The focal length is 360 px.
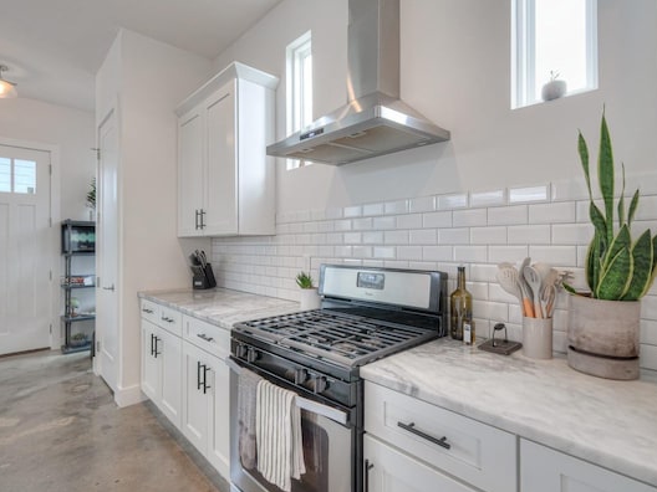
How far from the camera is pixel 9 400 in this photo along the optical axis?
3.08m

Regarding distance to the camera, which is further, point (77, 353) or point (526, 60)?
point (77, 353)

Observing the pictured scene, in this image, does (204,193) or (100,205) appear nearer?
(204,193)

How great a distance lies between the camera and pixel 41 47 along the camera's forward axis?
3.28m

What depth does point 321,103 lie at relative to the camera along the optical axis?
91.1 inches

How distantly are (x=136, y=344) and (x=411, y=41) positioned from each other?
298 centimetres

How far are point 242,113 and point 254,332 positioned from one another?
5.34 feet

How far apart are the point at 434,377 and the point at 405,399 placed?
11 centimetres

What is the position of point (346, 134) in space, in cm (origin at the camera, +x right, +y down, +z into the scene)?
(8, -48, 153)

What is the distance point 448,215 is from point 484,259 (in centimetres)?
26

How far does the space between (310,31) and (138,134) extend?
5.51 feet

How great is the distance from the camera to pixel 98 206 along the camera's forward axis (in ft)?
11.7

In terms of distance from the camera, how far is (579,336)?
3.55 feet

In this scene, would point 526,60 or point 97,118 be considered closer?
point 526,60

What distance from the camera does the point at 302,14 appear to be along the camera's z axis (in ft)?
8.04

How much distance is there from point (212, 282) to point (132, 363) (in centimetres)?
89

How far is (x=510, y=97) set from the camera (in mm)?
1431

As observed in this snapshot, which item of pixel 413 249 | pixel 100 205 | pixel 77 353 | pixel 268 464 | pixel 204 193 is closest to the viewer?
pixel 268 464

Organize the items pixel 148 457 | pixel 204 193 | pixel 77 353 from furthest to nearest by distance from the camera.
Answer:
pixel 77 353 → pixel 204 193 → pixel 148 457

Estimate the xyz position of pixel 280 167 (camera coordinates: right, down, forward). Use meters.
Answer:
(-0.35, -0.59, 2.65)

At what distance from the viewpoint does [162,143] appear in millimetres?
3161

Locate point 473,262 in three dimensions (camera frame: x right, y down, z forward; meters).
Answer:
(0.63, 0.07, 1.54)

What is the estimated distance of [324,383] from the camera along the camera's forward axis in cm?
122
